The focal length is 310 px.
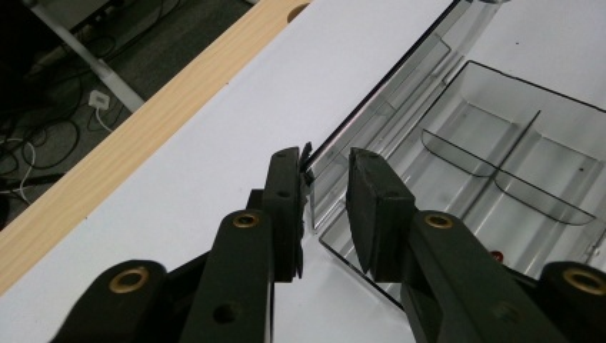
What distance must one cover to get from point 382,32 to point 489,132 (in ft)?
0.517

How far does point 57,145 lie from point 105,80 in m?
0.350

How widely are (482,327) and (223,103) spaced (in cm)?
32.5

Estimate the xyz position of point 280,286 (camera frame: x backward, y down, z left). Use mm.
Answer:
(-236, 88, 17)

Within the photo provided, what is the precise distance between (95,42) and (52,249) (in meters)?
1.798

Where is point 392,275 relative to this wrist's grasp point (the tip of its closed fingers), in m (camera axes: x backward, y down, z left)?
(0.027, 0.026, -0.014)

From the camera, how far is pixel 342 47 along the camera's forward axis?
33.6 cm

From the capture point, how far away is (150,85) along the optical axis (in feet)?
4.619

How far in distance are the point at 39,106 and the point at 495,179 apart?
63.97 inches

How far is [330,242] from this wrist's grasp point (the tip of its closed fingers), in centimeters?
14.2

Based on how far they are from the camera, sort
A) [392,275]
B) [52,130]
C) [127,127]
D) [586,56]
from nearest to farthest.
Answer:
[392,275]
[586,56]
[127,127]
[52,130]

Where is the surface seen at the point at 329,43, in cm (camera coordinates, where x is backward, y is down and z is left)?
(-34.3, -14.2, -2.9)

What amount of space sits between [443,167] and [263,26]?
1.000 feet

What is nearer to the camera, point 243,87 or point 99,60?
point 243,87

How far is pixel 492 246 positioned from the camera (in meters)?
0.217

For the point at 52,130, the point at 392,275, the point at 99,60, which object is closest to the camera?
the point at 392,275

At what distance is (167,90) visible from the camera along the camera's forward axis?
1.301ft

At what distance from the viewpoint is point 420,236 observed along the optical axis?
0.230 ft

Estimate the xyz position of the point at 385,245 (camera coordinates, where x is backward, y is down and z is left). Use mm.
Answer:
(-82, 19, -22)

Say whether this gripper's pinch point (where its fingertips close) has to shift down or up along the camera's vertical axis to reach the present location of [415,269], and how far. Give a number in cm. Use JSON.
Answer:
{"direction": "down", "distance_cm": 2.2}

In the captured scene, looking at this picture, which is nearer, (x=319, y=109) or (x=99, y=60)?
(x=319, y=109)

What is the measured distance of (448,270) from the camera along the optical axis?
0.059m

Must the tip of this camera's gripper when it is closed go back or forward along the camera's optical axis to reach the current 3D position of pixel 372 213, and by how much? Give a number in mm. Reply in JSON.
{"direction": "back", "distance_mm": 30}

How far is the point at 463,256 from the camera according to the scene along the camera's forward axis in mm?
62

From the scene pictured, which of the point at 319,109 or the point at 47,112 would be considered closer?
the point at 319,109

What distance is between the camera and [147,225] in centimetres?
28.6

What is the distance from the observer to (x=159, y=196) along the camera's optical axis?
0.979ft
